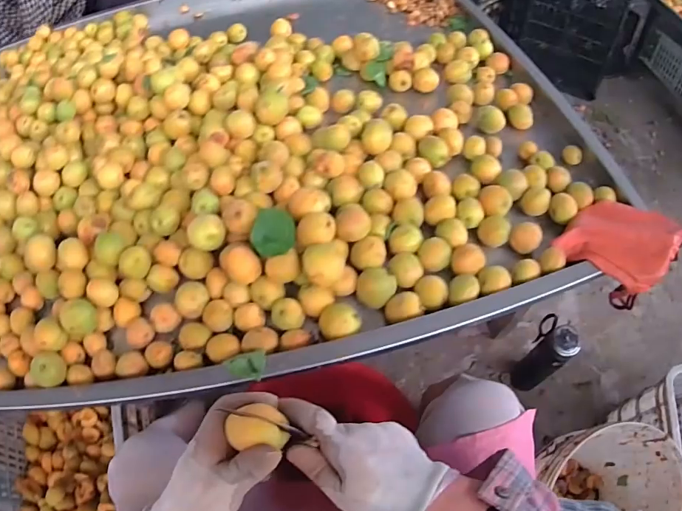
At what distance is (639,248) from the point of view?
0.56m

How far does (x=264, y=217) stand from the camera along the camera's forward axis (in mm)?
556

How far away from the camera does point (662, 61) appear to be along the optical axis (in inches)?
53.93

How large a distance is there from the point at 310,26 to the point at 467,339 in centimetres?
83.7

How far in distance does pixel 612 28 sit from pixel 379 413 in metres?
1.44

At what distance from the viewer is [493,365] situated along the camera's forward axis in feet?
3.20

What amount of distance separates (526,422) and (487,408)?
6.5cm

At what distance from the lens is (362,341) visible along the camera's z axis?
522mm

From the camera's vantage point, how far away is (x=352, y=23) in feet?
3.27

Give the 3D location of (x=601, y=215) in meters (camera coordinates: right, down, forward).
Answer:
(0.398, -0.049, 0.611)

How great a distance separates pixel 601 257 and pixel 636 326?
58.9 centimetres

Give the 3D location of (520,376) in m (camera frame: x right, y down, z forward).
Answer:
(0.380, 0.267, 0.895)

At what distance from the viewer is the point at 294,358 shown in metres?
0.51

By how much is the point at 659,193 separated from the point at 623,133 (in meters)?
0.30

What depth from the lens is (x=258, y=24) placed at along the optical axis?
1063mm

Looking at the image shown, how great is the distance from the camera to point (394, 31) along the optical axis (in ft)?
3.19

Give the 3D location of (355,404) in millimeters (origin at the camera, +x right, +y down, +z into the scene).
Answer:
(28, 284, 829)
